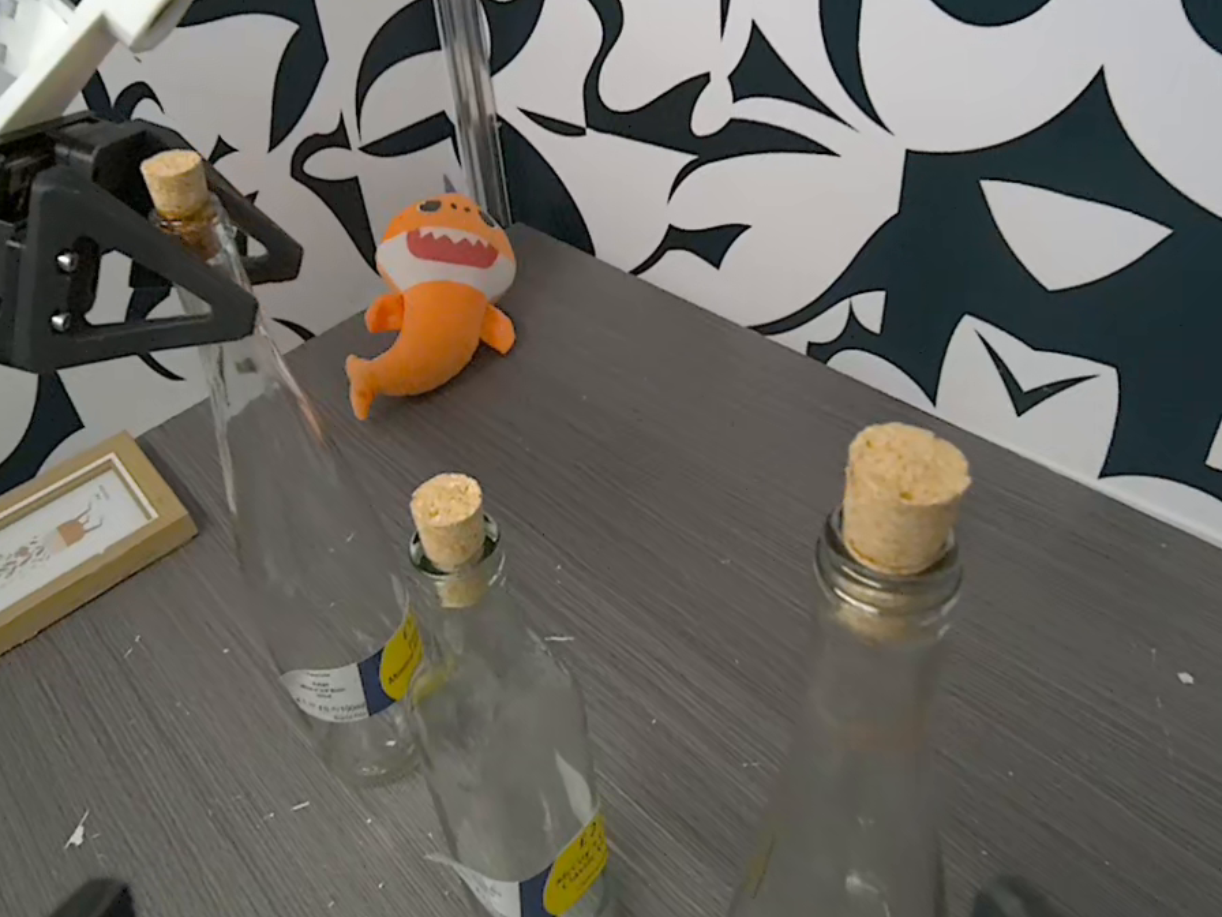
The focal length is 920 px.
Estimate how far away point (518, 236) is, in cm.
100.9
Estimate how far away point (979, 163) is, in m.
0.61
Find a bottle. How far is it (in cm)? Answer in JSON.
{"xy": [501, 717], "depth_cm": 31.3}
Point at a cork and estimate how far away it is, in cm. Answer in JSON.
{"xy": [910, 472], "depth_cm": 17.0}
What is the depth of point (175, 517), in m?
0.68
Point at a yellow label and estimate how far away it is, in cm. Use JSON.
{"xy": [583, 859], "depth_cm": 36.7}
